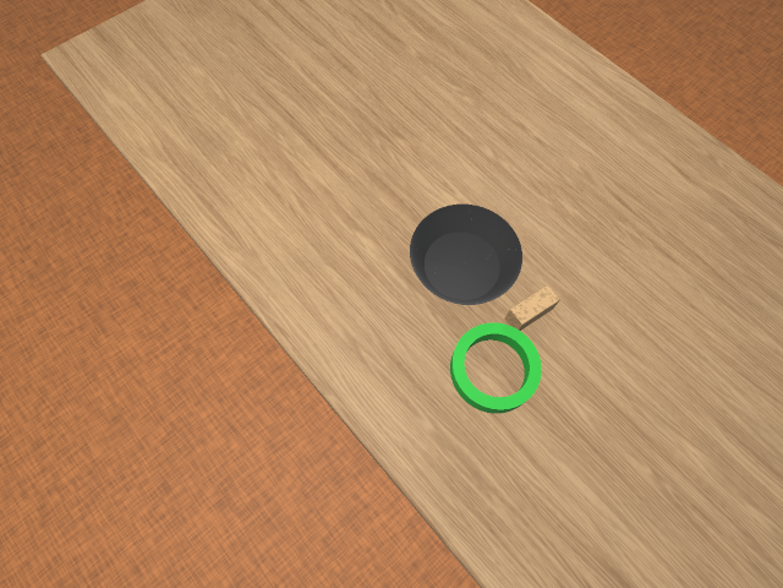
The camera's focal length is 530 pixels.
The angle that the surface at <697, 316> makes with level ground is 0 degrees.
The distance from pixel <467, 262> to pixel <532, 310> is 4.2 inches.
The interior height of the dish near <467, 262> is 1.4 inches.
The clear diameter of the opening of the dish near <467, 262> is 5.4 inches.
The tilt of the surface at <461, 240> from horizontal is 0 degrees.
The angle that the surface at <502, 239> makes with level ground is 59 degrees.
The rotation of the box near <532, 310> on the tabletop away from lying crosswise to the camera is 33 degrees.
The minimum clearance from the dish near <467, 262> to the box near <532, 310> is 0.8 inches.
